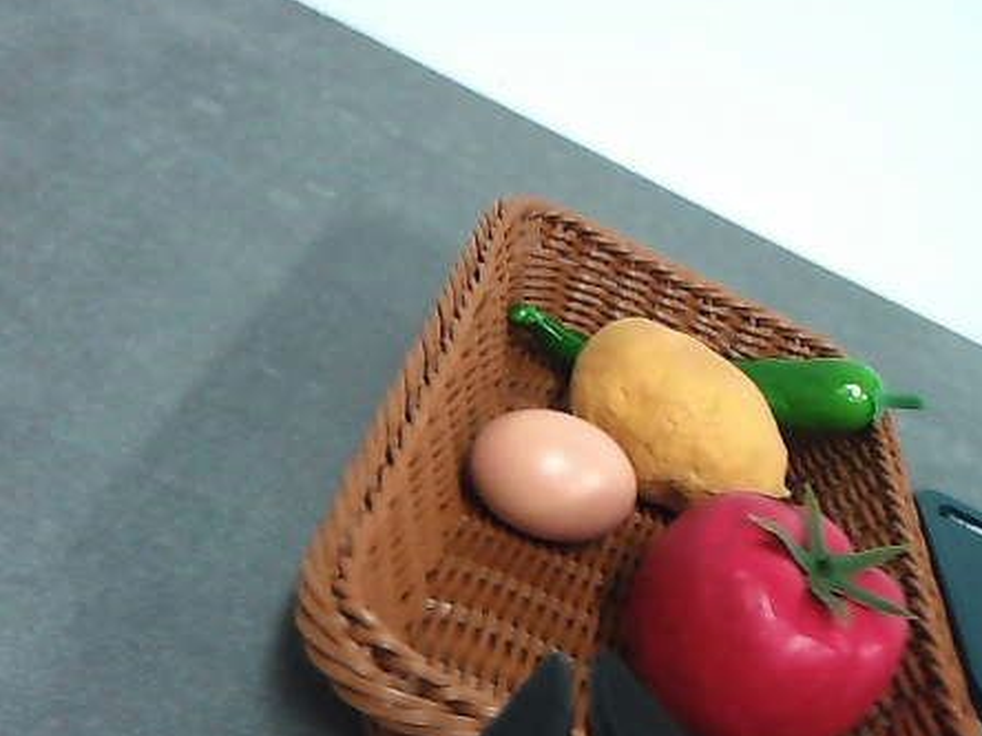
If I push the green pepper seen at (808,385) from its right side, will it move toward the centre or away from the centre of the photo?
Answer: toward the centre
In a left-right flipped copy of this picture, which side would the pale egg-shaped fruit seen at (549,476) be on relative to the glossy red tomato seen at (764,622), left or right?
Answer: right
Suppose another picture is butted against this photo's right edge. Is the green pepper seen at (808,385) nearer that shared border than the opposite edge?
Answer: yes
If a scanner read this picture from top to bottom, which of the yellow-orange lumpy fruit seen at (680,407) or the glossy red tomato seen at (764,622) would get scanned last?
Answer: the glossy red tomato
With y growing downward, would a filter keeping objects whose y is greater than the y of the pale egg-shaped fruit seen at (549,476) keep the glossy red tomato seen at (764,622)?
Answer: yes
